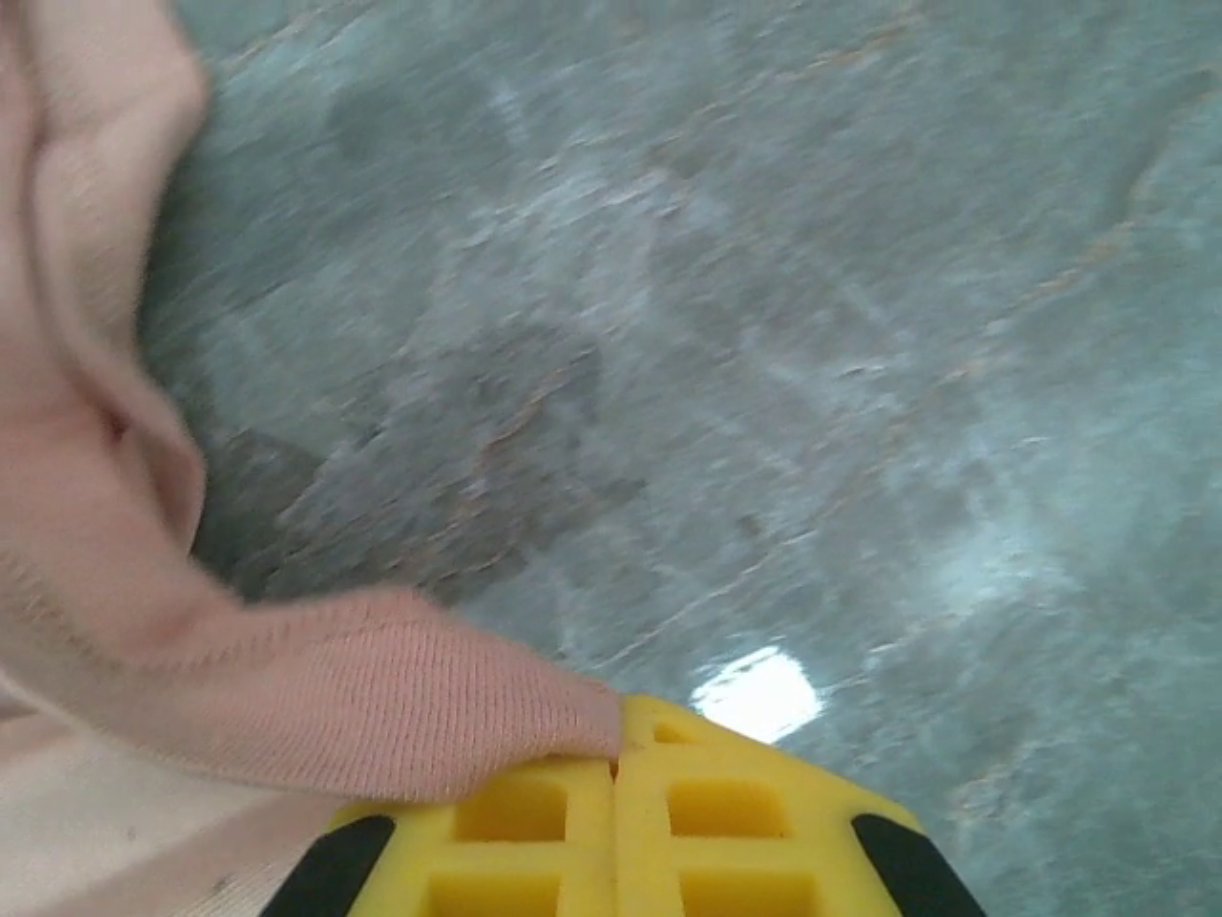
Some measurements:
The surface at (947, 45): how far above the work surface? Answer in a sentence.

It's 0.0 centimeters up.

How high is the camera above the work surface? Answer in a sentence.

It's 14.1 centimeters up.

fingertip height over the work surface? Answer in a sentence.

The drop is 5.2 centimeters.

